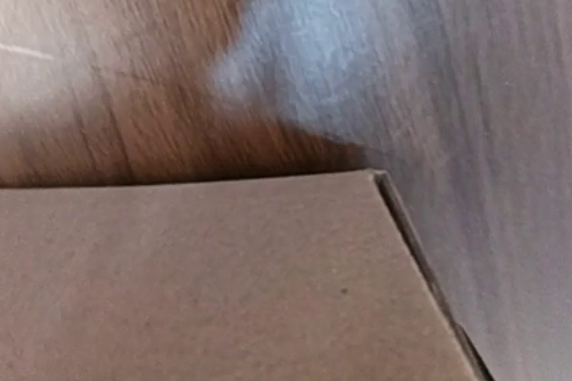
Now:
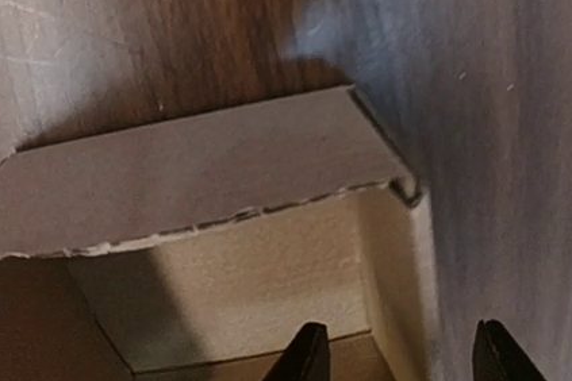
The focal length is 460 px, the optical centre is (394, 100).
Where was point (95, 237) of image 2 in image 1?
moved
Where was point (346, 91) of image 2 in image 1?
moved
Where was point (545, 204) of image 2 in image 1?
out of view
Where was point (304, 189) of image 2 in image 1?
moved
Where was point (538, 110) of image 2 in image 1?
out of view
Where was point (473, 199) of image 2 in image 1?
out of view
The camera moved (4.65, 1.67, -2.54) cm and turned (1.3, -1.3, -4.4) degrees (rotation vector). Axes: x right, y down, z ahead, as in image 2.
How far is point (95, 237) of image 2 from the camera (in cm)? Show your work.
Match in image 1: it moved, so can't triangulate
Depth by eye ≈ 7.6 cm
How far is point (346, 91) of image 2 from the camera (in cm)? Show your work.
Match in image 1: it moved, so can't triangulate
Depth by eye ≈ 13.1 cm
